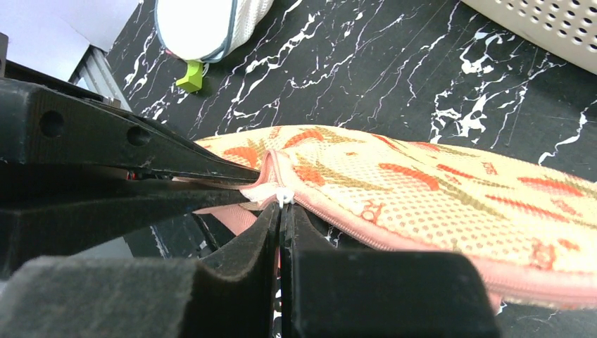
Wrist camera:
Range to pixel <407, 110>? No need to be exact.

28 cm

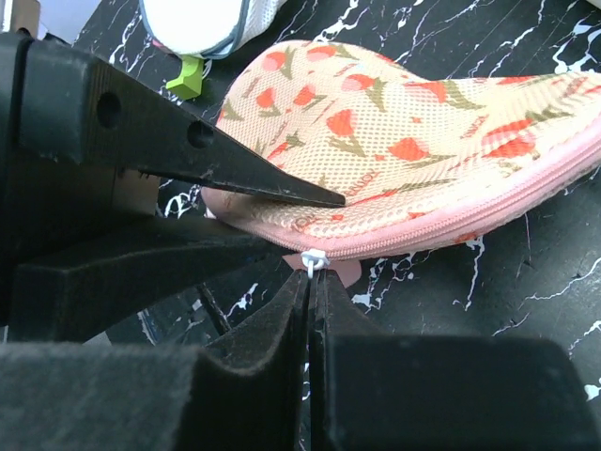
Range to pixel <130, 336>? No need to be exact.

42 cm

